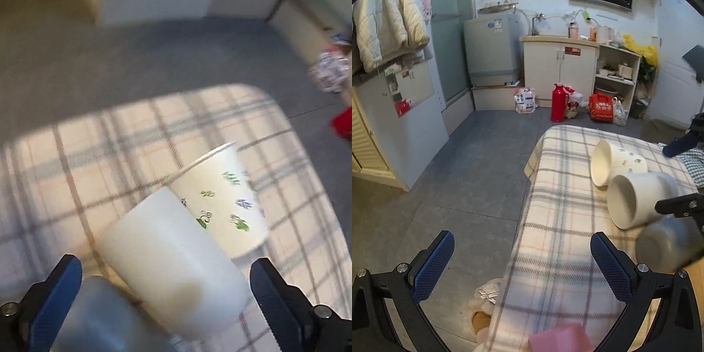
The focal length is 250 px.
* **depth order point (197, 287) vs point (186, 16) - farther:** point (186, 16)
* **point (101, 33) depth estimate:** 990 millimeters
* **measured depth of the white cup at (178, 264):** 143 millimeters
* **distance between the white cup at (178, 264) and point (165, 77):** 942 millimeters
